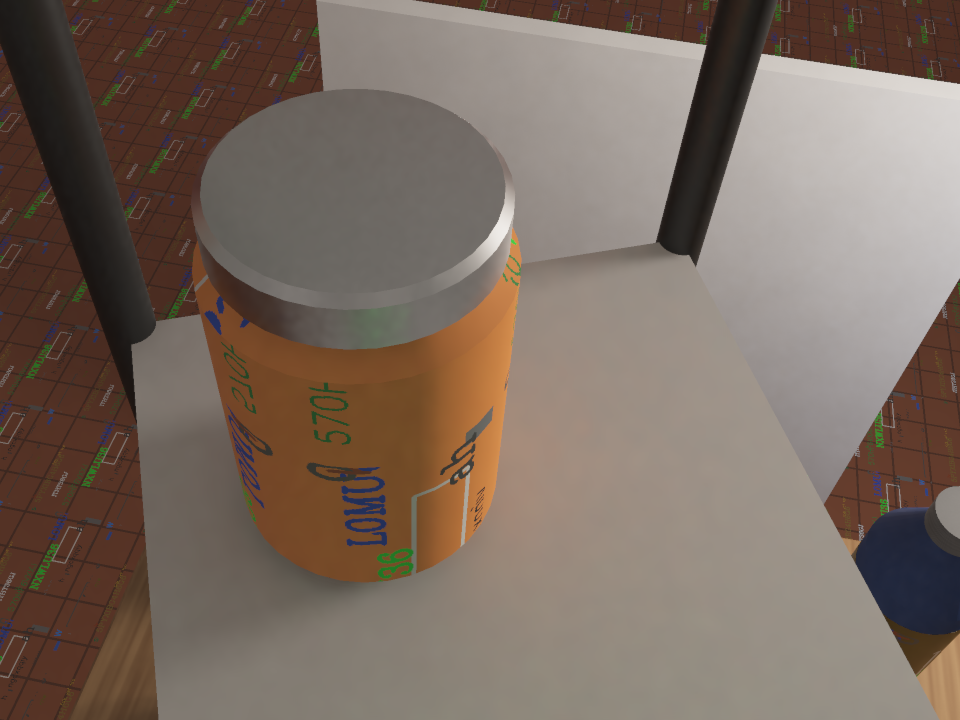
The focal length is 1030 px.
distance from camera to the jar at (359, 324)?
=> 18.4 centimeters
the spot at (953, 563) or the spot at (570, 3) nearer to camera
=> The spot at (953, 563)
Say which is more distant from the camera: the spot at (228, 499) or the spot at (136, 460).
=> The spot at (136, 460)
